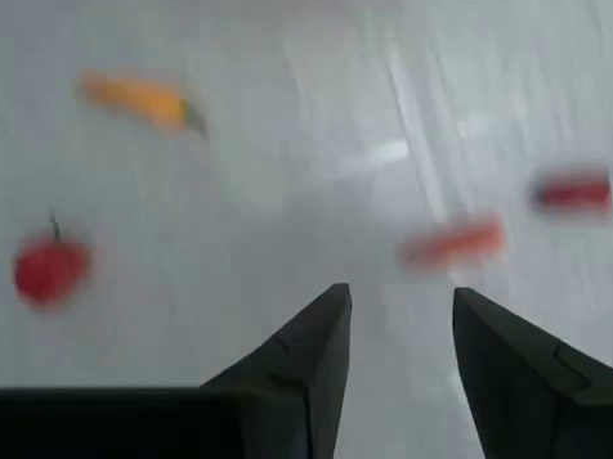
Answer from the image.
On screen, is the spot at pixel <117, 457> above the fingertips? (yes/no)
No.
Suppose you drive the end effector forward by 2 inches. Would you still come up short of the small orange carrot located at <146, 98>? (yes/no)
yes
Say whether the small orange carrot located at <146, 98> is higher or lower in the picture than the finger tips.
The small orange carrot located at <146, 98> is higher in the picture.
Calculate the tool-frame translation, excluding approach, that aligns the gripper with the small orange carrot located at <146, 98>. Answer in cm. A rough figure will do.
It's 12 centimeters to the left and 4 centimeters up.
